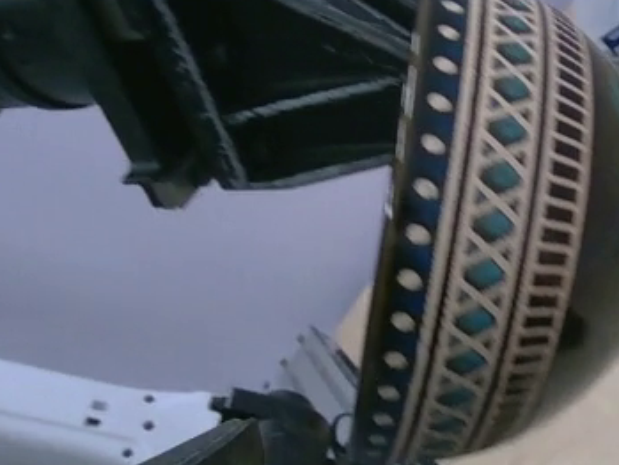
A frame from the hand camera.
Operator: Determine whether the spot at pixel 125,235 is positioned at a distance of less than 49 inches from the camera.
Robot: yes
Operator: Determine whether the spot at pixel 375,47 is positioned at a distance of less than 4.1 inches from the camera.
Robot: no
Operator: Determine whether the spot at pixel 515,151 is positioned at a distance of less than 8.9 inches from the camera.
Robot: yes
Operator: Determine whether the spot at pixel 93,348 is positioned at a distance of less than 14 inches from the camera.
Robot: no
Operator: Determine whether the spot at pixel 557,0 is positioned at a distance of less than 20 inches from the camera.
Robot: no
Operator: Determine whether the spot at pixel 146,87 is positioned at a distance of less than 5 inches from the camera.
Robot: no
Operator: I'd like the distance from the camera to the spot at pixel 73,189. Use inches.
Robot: 28.2 inches
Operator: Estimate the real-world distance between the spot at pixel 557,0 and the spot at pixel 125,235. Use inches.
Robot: 19.2 inches
